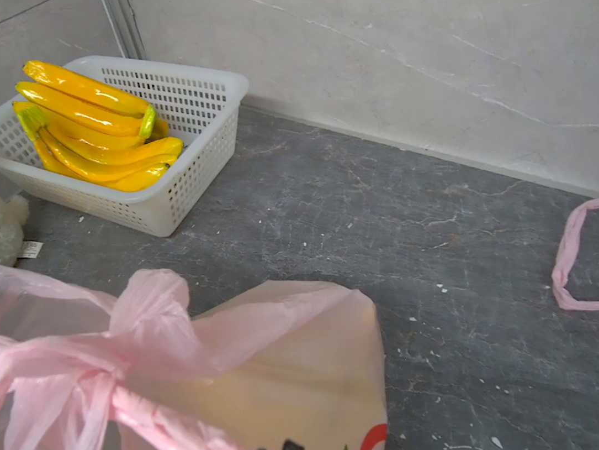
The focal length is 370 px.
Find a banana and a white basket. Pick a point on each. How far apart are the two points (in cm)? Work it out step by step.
Banana: at (89, 115), depth ~ 56.3 cm
White basket: at (196, 97), depth ~ 57.1 cm
Offset across the image ~ 16.3 cm
Depth offset = 57.1 - 56.3 = 0.8 cm
Distance = sqrt(offset across the image**2 + depth offset**2) = sqrt(16.3**2 + 0.8**2) = 16.3 cm
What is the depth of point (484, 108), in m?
0.494
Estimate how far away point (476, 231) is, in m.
0.450
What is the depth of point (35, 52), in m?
0.624
